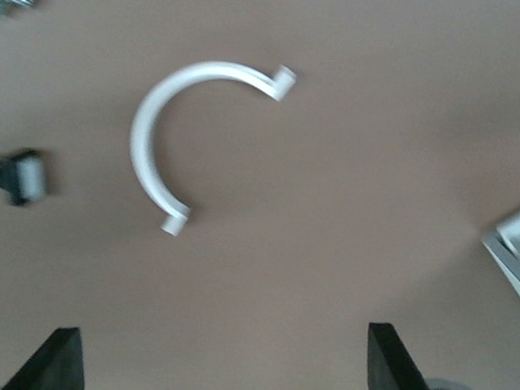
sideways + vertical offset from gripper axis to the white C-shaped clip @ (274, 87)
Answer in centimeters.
right by 2.5 centimeters, then up by 9.6 centimeters
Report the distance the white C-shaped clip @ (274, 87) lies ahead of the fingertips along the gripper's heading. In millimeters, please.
280 millimeters
